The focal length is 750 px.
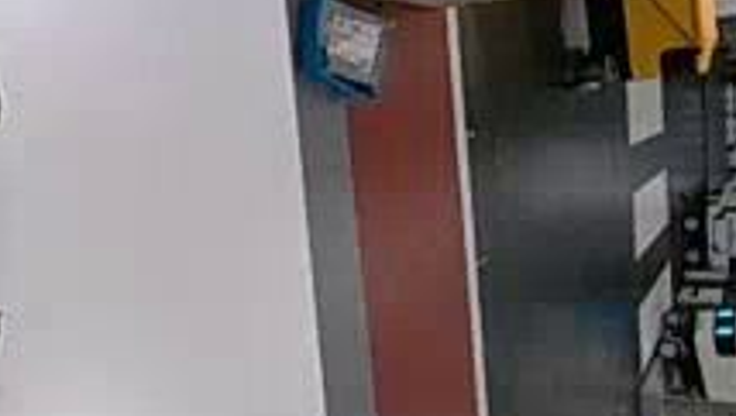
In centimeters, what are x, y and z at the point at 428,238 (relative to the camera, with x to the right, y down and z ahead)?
(20.4, 11.2, 272.9)

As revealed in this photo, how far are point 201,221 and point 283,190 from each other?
0.068 m

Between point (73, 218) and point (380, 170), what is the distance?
2.122 metres

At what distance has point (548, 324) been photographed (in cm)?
408.4

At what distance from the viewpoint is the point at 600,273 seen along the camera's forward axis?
5184 mm

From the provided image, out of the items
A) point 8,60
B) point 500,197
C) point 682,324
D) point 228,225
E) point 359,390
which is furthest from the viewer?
point 682,324

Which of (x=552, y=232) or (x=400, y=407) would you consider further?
(x=552, y=232)

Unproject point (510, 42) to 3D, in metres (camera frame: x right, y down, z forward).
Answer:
(0.659, -0.782, 3.674)

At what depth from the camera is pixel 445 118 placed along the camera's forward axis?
9.529 feet

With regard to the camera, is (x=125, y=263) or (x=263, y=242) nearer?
(x=125, y=263)

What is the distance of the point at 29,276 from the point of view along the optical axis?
262 millimetres

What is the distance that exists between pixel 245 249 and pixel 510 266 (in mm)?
3292

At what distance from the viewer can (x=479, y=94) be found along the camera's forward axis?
3272 mm

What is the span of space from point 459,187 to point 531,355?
1.239 m

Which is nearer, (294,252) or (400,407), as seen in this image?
(294,252)

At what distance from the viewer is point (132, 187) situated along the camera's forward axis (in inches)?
12.18

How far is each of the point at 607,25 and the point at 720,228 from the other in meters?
5.282

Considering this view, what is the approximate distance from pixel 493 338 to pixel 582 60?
2222 mm

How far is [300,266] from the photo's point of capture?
0.418 m

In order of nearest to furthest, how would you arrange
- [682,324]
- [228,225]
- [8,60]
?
[8,60] → [228,225] → [682,324]

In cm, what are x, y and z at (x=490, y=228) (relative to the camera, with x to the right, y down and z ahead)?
(51.4, 9.1, 334.4)

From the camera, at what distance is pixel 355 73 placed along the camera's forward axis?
197.3cm

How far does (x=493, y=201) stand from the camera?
338.6 cm
